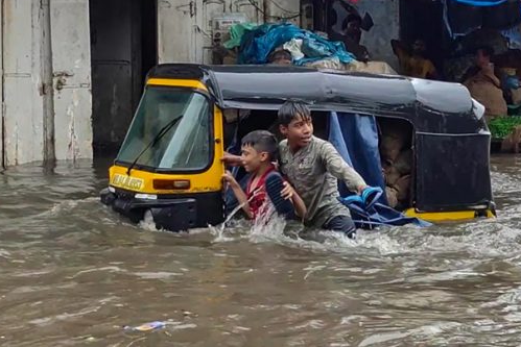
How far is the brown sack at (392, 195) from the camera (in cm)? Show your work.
Endpoints: (389, 186), (393, 207)
True size ≈ 19.5 cm
Apparent size = √((393 - 389)² + (207 - 186)²) = 21 px
Focal length ≈ 990 px
Depth = focal length × true size / apparent size = 990 × 19.5 / 21 = 919.3 cm
